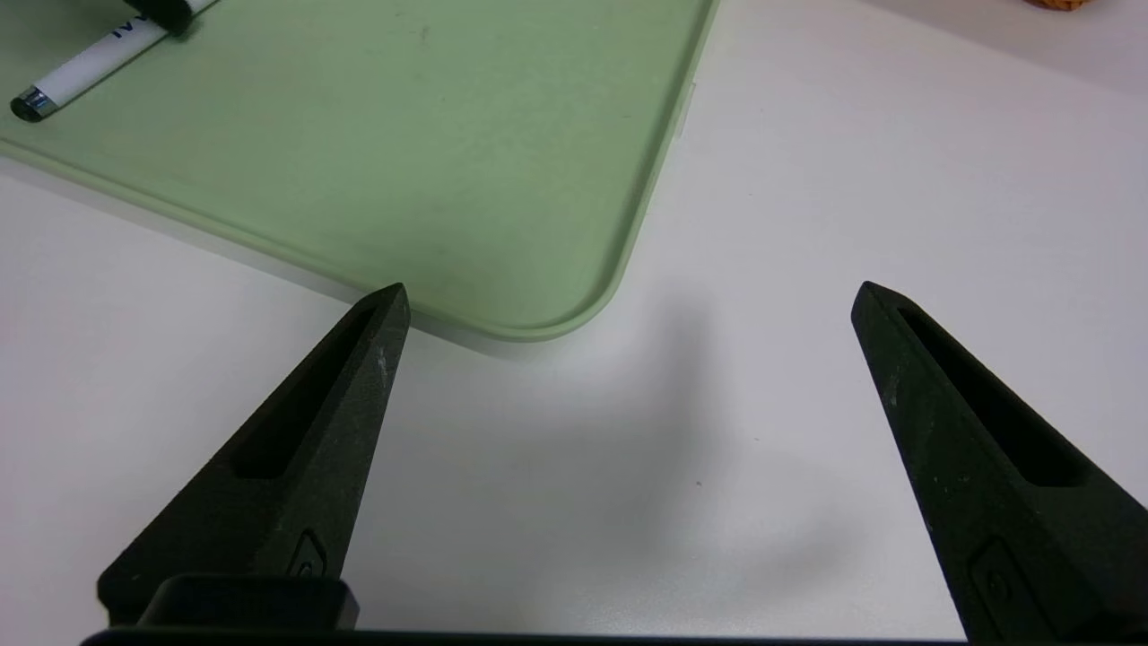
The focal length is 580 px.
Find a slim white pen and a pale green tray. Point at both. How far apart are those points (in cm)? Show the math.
Slim white pen: pixel (137, 34), depth: about 21.0 cm
Pale green tray: pixel (416, 142), depth: about 21.7 cm
Gap in the image plane: about 10.7 cm
Depth gap = 21.7 - 21.0 = 0.7 cm
Total distance = sqrt(gap in the image plane^2 + depth gap^2) = sqrt(10.7^2 + 0.7^2) = 10.7 cm
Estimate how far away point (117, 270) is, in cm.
19.1
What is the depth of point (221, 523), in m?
0.066
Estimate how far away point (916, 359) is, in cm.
9.3
